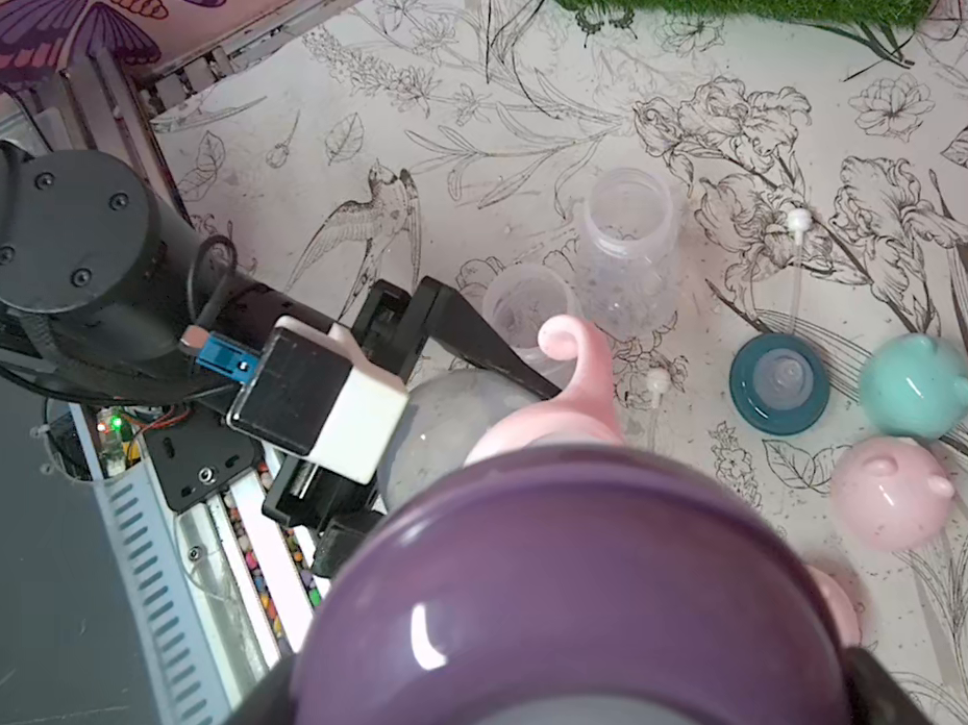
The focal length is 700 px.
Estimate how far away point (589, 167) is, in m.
0.581
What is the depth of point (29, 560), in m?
0.511
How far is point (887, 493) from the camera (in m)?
0.432
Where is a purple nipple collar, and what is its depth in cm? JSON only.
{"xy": [563, 580], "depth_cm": 7.0}
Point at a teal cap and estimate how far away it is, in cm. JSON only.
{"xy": [915, 386], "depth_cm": 45.6}
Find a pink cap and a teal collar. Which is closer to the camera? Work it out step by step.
Pink cap: at (885, 489), depth ~ 43.3 cm
Teal collar: at (779, 380), depth ~ 47.8 cm
Comparison: 43.3 < 47.8
Closer to the camera: pink cap
